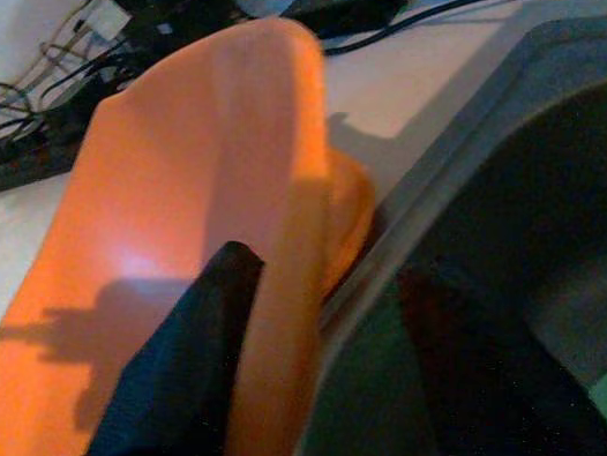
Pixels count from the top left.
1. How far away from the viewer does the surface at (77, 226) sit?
Depth: 20.4 cm.
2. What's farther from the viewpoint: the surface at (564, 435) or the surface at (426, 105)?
The surface at (426, 105), by depth.
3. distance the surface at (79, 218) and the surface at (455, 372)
Roughly 18.3 cm in a straight line.
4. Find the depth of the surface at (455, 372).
Maybe 7.5 cm.
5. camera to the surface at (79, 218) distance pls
It's 20.5 cm away.
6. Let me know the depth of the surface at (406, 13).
42.8 cm.
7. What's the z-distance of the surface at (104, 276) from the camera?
It's about 19.8 cm away.
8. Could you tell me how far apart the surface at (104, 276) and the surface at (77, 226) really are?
Close to 2.7 cm.
